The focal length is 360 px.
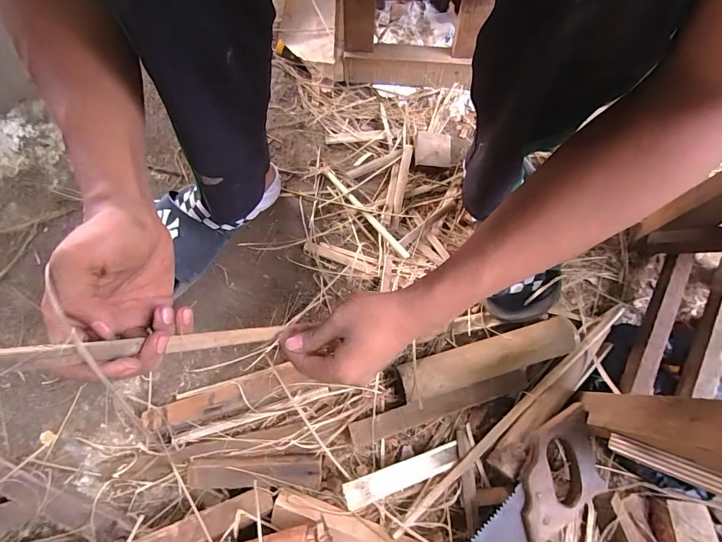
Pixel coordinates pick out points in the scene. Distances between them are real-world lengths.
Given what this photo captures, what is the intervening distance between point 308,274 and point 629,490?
0.514 meters

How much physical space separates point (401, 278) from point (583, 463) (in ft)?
1.043

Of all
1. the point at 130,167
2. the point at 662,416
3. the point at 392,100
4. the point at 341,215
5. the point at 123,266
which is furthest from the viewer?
the point at 392,100

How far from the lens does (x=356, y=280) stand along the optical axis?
548mm

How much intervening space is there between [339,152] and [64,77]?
43.0 cm

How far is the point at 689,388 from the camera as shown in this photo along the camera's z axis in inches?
18.31

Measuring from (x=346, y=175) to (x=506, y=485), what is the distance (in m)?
0.509

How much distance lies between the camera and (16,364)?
209 millimetres

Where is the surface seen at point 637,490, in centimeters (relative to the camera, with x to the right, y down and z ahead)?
(36.0, 28.7, 46.9)

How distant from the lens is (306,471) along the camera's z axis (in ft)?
1.461

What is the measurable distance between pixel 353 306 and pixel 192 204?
320 mm

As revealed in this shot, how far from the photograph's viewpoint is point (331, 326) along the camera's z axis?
0.326 meters

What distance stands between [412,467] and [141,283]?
0.369m

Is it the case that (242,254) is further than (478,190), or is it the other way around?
(242,254)

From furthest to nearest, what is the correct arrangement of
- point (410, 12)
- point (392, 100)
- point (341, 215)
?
1. point (410, 12)
2. point (392, 100)
3. point (341, 215)

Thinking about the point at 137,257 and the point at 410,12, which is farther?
the point at 410,12

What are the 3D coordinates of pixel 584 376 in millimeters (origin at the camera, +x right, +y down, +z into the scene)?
(307, 144, 493)

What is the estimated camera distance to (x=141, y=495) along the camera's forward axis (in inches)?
17.24

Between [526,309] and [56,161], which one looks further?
[56,161]

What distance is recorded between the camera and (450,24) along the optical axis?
695 mm

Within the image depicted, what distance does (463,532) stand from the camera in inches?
16.87

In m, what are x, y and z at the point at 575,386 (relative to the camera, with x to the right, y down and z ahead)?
(0.291, 0.157, 0.487)

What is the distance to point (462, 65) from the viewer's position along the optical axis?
2.082ft
